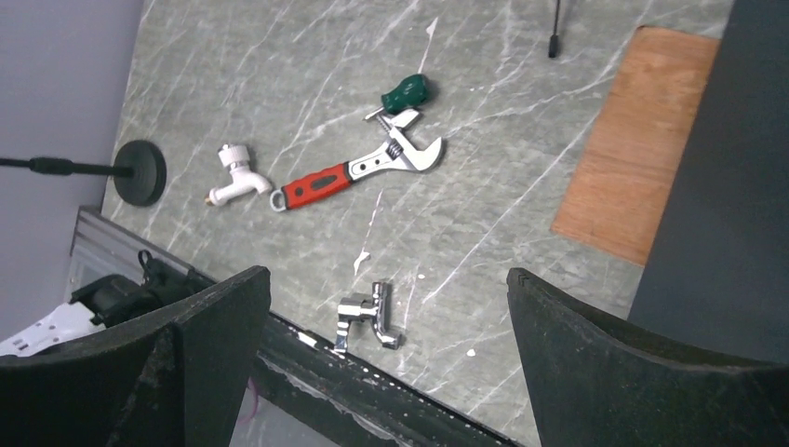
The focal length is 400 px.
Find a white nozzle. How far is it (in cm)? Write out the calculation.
Position in the image: (250, 182)
Endpoints: (224, 145), (238, 194)
Size in pixels = √((238 - 224)² + (194 - 145)²) = 51 px
True size ≈ 6.9 cm
Depth = focal length · true size / size in pixels = 400 · 6.9 / 51 = 54.1 cm
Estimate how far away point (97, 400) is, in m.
0.066
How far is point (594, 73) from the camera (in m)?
0.418
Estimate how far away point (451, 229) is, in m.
0.478
